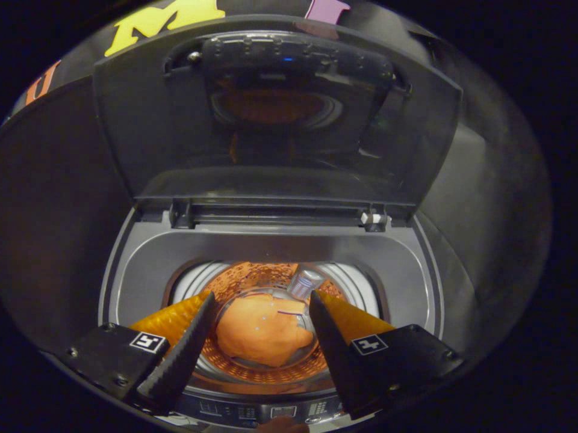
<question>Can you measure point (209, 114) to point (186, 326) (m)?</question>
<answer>0.172 m</answer>
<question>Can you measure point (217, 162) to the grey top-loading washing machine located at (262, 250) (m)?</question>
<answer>0.111 m</answer>
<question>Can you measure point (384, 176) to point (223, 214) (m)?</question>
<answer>0.168 m</answer>
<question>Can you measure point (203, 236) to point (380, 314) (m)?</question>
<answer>0.236 m</answer>
